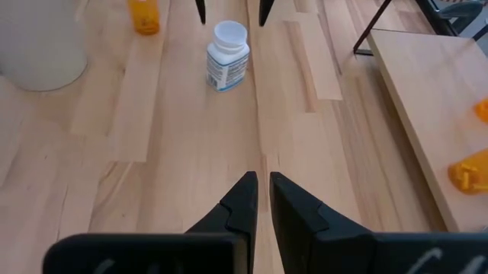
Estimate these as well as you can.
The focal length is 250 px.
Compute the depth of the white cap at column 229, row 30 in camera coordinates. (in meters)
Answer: About 0.289 meters.
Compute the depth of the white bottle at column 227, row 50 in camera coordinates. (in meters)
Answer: About 0.292 meters.
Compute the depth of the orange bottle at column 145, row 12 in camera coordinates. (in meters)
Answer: About 0.351 meters.
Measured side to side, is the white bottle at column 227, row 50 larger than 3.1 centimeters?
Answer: Yes.
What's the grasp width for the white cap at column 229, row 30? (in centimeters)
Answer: About 3.9 centimeters.
